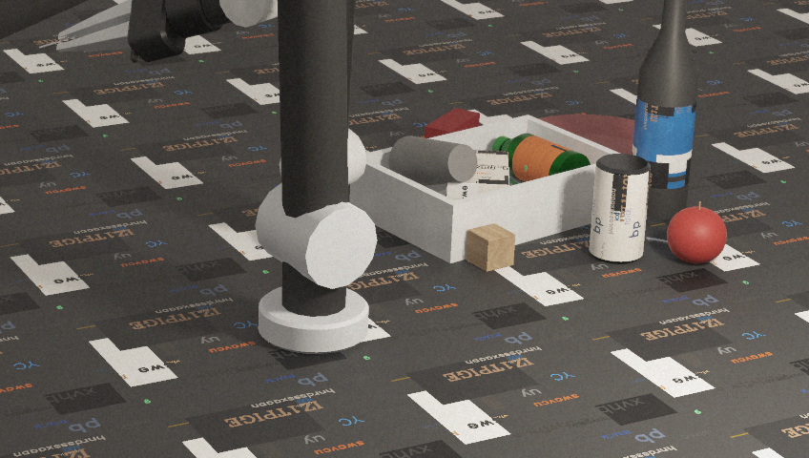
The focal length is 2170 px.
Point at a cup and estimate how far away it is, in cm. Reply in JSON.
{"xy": [432, 160], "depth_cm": 267.3}
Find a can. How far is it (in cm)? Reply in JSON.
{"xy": [619, 208], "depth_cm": 260.7}
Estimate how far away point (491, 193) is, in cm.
263.4
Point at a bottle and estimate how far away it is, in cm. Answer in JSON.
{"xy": [537, 156], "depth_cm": 276.5}
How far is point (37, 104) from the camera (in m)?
3.096
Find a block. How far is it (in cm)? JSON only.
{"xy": [490, 247], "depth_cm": 258.9}
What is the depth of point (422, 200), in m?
2.637
